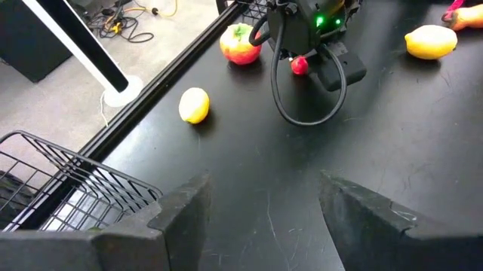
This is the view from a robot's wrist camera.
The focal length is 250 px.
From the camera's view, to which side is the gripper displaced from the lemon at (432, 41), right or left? left
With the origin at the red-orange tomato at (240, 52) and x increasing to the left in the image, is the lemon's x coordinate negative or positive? negative
